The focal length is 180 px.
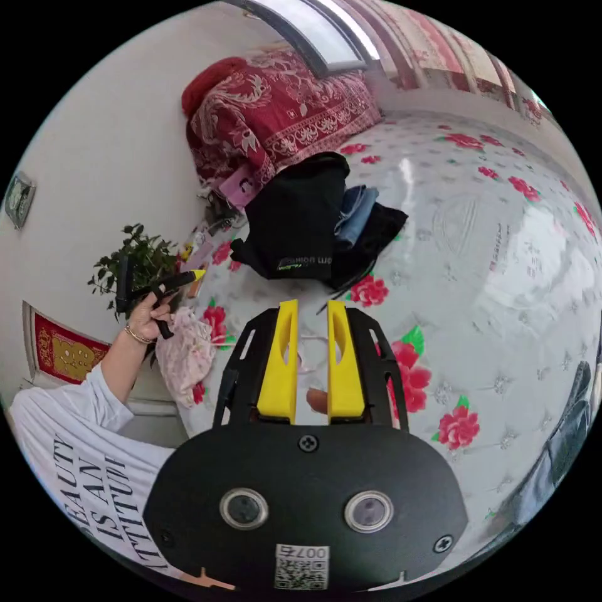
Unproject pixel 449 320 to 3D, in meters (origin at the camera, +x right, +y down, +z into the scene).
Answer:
(0.252, 0.020, 0.242)

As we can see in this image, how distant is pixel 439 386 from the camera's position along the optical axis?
21.4cm

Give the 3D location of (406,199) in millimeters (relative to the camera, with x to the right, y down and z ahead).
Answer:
(285, -300, 381)

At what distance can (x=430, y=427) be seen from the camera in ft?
0.634

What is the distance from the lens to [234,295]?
54.1 centimetres

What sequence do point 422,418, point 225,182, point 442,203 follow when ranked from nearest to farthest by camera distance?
point 422,418 < point 442,203 < point 225,182

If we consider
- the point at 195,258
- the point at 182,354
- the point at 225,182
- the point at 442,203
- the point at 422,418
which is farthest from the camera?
the point at 195,258

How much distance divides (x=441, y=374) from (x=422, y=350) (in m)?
0.052

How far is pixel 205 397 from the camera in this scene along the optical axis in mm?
437

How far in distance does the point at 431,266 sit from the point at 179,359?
2.276 feet

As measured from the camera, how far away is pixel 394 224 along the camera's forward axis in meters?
0.334

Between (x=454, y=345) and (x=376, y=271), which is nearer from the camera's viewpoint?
(x=454, y=345)

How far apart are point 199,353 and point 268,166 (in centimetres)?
78.2

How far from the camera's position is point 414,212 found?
0.354m

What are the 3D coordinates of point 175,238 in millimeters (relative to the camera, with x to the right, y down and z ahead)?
(-851, -473, 949)

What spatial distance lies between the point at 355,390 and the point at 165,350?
0.695 meters

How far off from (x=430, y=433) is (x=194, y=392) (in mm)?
616

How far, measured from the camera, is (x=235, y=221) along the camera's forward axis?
80.8 cm

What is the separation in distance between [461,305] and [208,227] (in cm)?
116.8

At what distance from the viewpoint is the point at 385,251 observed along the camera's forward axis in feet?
1.164

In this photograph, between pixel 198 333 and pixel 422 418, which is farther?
pixel 198 333

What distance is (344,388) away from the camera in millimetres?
66

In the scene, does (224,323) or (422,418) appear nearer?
(422,418)
